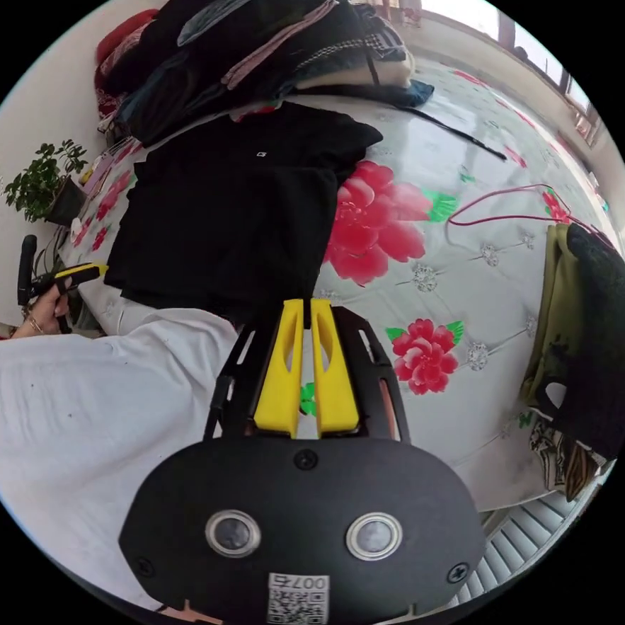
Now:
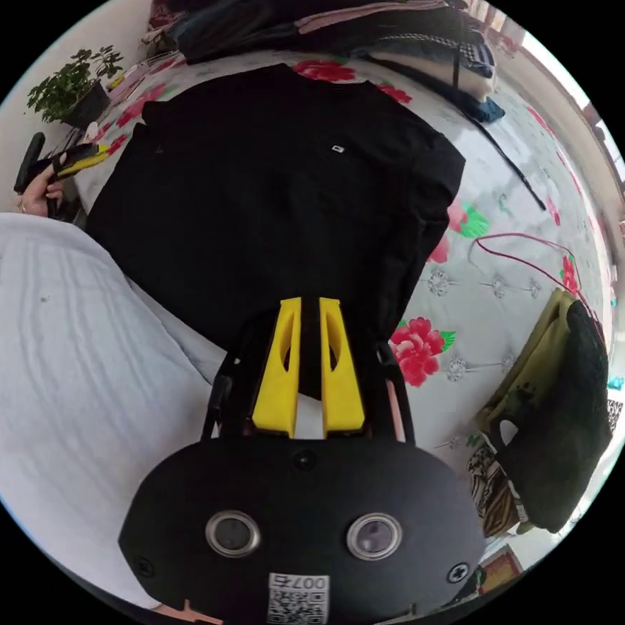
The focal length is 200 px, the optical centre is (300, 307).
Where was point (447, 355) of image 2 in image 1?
[462, 346]
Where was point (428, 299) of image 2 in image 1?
[420, 298]
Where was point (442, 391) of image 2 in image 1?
[471, 384]
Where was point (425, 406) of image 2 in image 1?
[458, 407]
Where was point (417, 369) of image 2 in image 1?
[434, 372]
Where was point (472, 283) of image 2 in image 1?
[460, 263]
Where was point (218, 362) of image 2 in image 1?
hidden
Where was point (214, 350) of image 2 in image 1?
hidden
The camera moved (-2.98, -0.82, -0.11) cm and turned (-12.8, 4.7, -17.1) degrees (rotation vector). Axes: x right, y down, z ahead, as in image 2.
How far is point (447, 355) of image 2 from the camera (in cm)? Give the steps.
Match in image 1: (462, 346)
Lens distortion: too large to triangulate
Depth ≈ 20.1 cm
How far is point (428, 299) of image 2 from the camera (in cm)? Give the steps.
Match in image 1: (420, 298)
Lens distortion: too large to triangulate
Depth ≈ 20.4 cm
